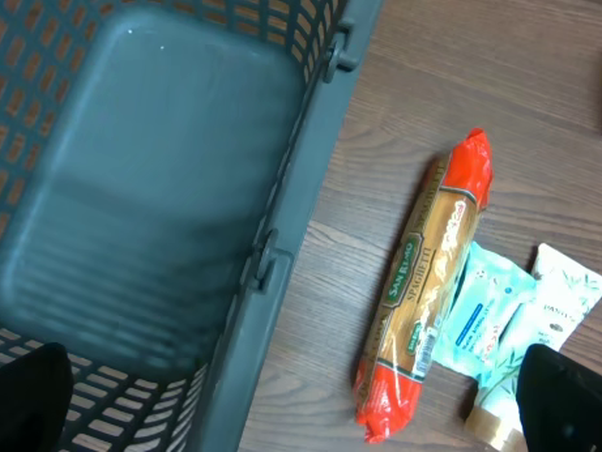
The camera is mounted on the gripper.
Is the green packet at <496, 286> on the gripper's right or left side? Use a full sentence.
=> The lateral correction needed for the green packet at <496, 286> is to the right.
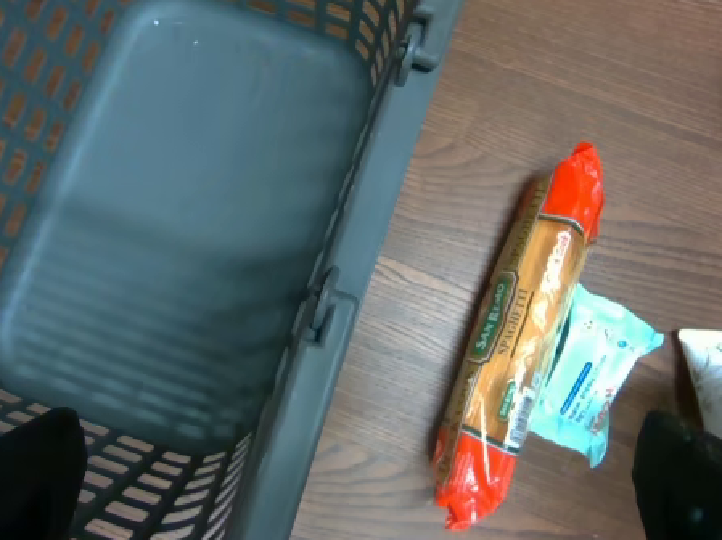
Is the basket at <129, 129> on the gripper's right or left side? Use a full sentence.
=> The lateral correction needed for the basket at <129, 129> is to the left.
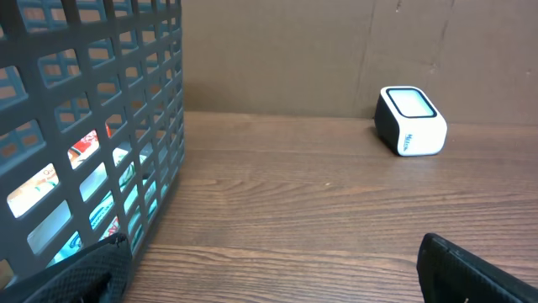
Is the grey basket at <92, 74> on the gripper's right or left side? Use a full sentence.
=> The lateral correction needed for the grey basket at <92, 74> is to the left.
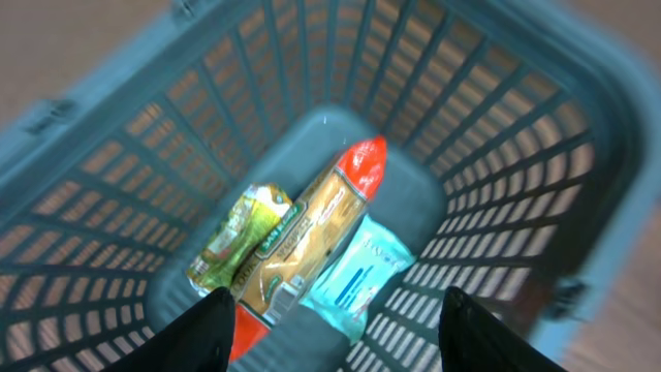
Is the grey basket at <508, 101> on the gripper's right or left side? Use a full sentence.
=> The lateral correction needed for the grey basket at <508, 101> is to the right.
